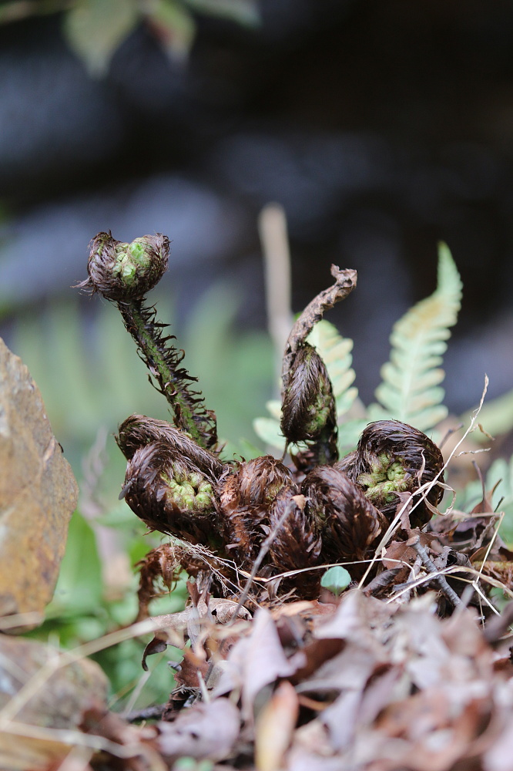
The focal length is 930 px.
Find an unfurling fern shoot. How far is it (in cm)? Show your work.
Position in the image: (143, 325)
Edge pixels: (108, 233), (208, 449)
Apparent size = √((208 - 108)² + (449 - 233)²) = 238 px
Physical size ≈ 6.8 cm
Depth = focal length × physical size / apparent size = 930 × 6.8 / 238 = 26.6 cm
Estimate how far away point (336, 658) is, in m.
0.218
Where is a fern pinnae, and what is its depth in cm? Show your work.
Position in the image: (420, 353)
Edge pixels: (402, 419), (447, 247)
Apparent size = √((447 - 402)² + (419 - 247)²) = 178 px
Physical size ≈ 7.2 cm
Depth = focal length × physical size / apparent size = 930 × 7.2 / 178 = 37.6 cm
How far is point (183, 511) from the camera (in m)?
0.252
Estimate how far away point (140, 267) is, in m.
0.255
